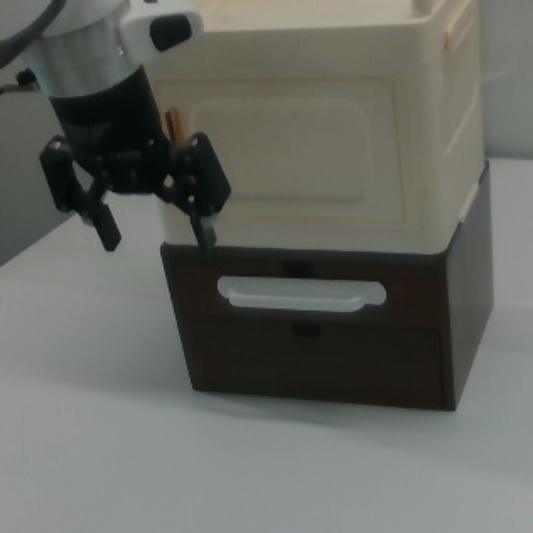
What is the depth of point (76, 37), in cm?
70.8
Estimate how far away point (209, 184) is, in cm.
80.6
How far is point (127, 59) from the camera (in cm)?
73.8
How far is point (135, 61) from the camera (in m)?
0.746
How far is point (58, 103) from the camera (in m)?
0.764
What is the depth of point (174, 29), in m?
0.750
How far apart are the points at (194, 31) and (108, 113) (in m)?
0.089
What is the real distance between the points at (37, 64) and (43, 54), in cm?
1.2
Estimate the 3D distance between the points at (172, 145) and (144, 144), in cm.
2.2
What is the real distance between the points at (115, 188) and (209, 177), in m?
0.085
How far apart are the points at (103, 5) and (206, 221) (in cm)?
19.4
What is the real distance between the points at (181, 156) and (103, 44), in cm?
11.1
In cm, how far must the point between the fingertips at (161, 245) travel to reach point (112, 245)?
4.4
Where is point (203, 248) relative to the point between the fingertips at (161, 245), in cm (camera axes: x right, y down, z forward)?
3.9, 0.6, -2.6
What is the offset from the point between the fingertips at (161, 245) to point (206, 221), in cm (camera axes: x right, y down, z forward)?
4.4, -1.4, -4.4
